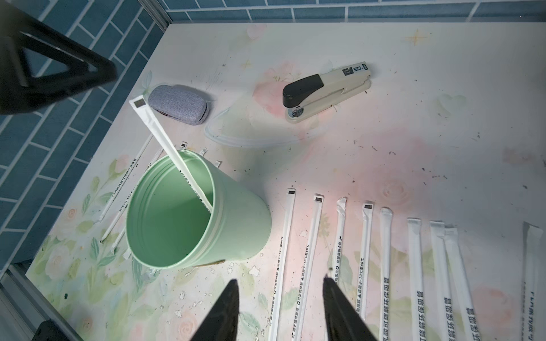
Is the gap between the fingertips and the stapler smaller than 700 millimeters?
Yes
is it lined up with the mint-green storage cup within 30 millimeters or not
No
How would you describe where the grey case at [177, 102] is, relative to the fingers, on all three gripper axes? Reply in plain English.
214 millimeters left, 38 millimeters up and 370 millimeters forward from the fingertips.
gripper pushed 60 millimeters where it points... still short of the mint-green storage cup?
Yes
